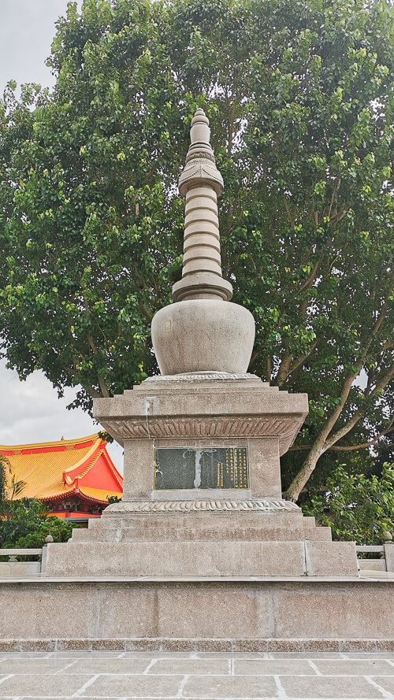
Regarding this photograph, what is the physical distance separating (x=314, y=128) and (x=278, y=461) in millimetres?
9066

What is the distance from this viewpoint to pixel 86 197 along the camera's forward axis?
39.6ft

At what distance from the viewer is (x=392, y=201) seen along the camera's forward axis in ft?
38.1

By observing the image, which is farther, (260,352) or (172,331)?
(260,352)

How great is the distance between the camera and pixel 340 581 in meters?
4.09

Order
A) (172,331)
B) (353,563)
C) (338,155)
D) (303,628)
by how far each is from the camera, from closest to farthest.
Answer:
(303,628)
(353,563)
(172,331)
(338,155)

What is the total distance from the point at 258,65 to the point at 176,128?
2.27m

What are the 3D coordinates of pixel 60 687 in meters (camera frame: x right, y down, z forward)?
(-0.73, 1.80, 2.95)

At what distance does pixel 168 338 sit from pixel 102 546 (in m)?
2.38

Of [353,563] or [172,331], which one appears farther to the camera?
[172,331]

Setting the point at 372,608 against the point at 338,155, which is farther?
the point at 338,155

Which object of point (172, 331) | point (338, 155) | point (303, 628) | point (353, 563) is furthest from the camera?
point (338, 155)

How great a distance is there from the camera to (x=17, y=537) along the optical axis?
48.4 ft

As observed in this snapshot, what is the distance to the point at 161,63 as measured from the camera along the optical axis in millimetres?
12578

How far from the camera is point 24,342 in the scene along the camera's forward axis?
13.4 metres

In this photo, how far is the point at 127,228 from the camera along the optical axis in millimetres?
12102

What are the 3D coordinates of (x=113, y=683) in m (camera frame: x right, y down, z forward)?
(-0.45, 1.82, 3.02)

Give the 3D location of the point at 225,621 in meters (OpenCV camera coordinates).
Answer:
(0.21, 2.01, 4.08)

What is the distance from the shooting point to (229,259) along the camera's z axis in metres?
12.8

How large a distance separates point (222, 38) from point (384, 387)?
9.38 m

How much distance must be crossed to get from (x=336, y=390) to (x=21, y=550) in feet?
24.6

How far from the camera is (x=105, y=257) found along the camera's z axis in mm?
11547

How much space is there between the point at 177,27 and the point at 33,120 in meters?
4.09
